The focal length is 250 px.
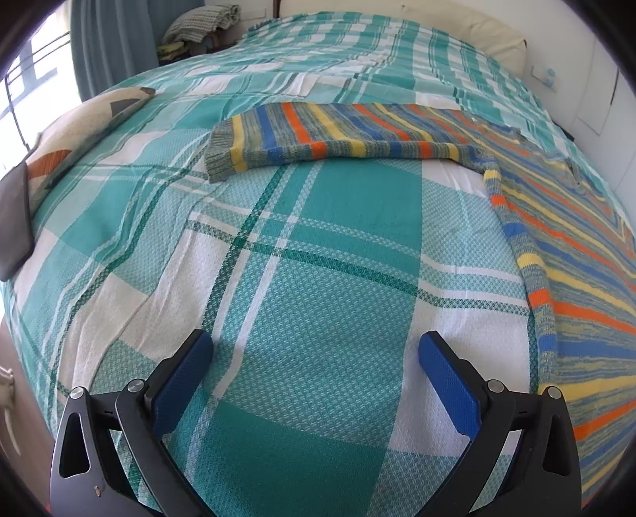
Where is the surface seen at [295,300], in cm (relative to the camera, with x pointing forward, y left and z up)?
(10.3, 0.8, -1.6)

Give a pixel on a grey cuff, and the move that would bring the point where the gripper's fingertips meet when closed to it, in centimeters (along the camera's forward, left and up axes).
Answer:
(218, 158), offset (1.8, 6.6, 10.6)

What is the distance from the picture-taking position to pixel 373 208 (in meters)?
0.136

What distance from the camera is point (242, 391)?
0.264ft

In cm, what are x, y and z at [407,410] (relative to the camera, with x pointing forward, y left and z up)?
(7.7, -3.5, -5.7)

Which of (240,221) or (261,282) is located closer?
(261,282)

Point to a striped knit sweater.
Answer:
(576, 247)

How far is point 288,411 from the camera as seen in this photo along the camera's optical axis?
0.253 ft

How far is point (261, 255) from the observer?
0.379 ft

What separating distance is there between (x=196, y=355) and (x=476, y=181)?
8.67 inches

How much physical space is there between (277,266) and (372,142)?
11.8 centimetres

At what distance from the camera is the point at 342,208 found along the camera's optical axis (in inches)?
5.31

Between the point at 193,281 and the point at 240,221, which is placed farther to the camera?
the point at 240,221

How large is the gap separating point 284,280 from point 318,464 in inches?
3.10

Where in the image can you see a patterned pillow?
(80, 131)

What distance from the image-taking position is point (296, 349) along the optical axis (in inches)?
3.58

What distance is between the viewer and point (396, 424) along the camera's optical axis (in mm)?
74

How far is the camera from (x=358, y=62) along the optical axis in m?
0.449

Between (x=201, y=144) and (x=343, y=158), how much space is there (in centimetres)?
12.4

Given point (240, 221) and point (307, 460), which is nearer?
point (307, 460)
